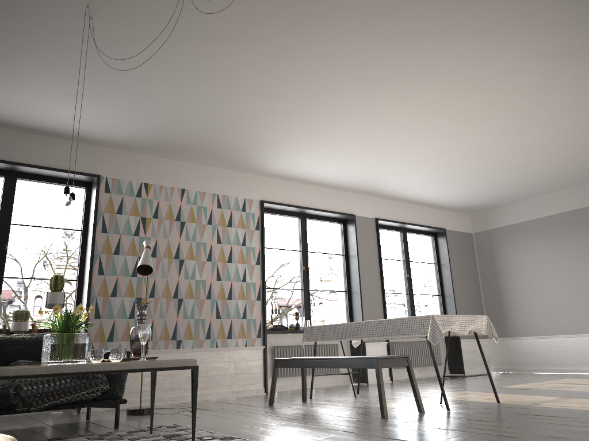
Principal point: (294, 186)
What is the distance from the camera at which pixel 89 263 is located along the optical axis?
18.9 feet

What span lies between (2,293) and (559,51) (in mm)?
35202

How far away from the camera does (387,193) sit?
8.61 m

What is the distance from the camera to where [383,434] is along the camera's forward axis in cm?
325

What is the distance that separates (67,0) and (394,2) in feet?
7.84

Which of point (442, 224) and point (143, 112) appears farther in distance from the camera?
point (442, 224)

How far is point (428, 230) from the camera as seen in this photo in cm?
961

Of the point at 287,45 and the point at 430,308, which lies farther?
the point at 430,308

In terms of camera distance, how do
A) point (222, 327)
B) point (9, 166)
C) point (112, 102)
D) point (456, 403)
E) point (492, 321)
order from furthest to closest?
point (492, 321) > point (222, 327) > point (9, 166) > point (112, 102) > point (456, 403)

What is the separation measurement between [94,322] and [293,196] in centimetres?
337

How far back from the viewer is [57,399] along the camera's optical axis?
370cm

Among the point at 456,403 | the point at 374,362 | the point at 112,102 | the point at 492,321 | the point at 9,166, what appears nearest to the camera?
the point at 374,362

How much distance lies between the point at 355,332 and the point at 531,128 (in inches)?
131

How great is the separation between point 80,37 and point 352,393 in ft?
16.4

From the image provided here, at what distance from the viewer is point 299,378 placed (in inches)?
288

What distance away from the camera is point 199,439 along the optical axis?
10.5ft

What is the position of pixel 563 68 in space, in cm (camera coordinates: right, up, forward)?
(256, 112, 485)

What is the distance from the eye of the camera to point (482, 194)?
8.90m

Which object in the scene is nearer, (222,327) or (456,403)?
(456,403)

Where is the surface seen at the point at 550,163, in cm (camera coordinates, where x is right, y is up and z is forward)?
(376, 33, 747)

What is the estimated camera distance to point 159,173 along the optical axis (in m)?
6.60

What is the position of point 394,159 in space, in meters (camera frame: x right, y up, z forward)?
(1.39, 0.37, 7.05)

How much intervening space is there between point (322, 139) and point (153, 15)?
9.50 ft
